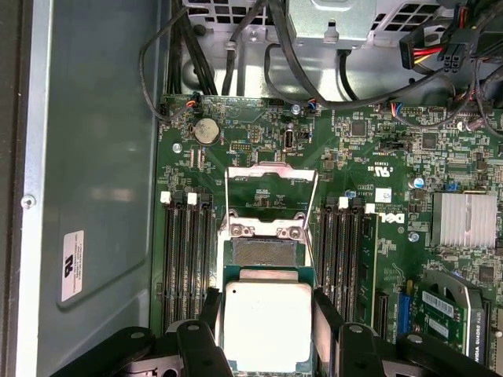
I need the width of the round coin battery.
0.8 inches
Please give distance of the finned silver heat sink located at (465, 219) from the round coin battery located at (206, 130).
(a) 4.9 inches (b) 8.5 inches
b
What depth does the camera see the round coin battery at?
(a) 9.8 inches (b) 13.7 inches (c) 19.2 inches
a
Report the depth value at the finned silver heat sink.
(a) 9.5 inches (b) 5.0 inches
a
